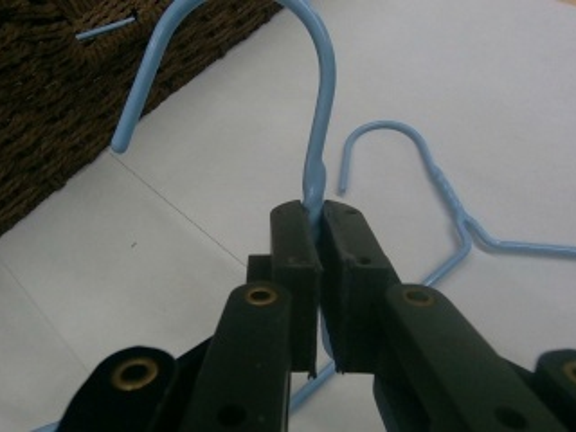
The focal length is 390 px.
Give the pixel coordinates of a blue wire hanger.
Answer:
(319, 107)

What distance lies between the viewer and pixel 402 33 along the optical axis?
0.959ft

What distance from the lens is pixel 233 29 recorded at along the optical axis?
290 millimetres

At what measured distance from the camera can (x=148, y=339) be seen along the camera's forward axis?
7.75 inches

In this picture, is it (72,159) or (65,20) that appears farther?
(72,159)

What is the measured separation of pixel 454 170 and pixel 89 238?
21.9 cm

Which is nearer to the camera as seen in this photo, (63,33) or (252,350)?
(252,350)

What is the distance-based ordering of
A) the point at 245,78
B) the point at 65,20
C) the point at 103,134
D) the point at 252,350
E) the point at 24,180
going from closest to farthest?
the point at 252,350 < the point at 65,20 < the point at 24,180 < the point at 103,134 < the point at 245,78

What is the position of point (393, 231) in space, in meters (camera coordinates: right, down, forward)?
(0.057, 0.008, 0.214)

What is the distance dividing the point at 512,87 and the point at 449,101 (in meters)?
0.042

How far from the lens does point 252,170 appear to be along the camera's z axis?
24.3 centimetres

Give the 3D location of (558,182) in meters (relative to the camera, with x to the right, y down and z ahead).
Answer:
(0.150, -0.018, 0.220)

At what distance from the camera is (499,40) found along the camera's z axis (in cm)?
27.9

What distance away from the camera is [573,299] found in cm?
18.8

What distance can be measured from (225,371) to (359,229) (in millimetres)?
49

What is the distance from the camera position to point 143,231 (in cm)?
22.9

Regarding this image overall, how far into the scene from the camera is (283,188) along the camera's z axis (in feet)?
0.769

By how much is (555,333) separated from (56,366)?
0.790 ft
